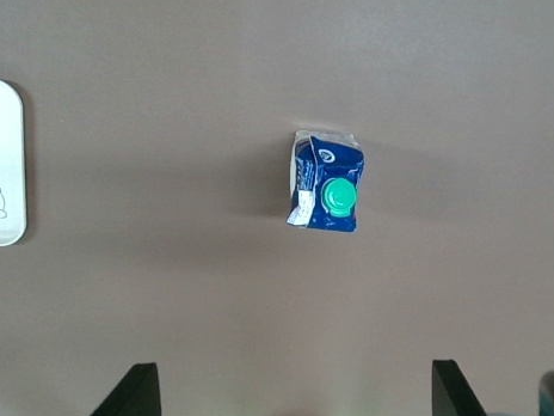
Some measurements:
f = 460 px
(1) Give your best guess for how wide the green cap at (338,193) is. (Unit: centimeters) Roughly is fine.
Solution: 3
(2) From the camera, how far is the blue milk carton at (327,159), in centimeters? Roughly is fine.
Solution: 44
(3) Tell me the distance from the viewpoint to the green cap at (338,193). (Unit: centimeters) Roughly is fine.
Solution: 43
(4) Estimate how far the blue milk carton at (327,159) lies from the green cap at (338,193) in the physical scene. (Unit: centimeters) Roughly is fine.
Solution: 4
